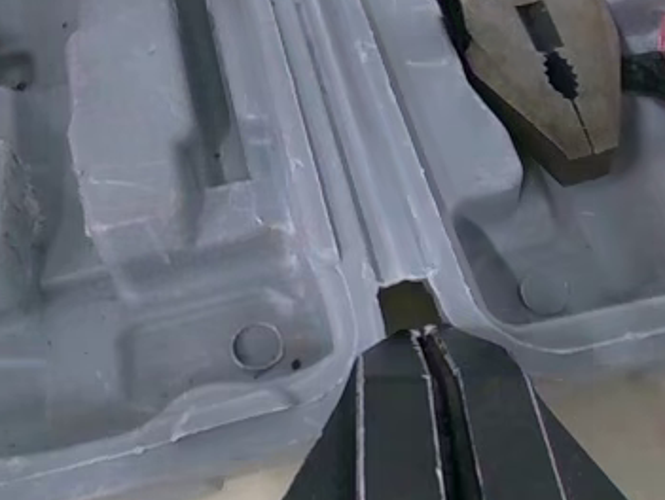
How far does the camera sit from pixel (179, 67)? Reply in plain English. It's about 135 mm away.
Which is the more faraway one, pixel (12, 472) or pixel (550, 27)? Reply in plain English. Pixel (550, 27) is more distant.
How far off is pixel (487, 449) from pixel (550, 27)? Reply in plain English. Around 88 mm, point to point.
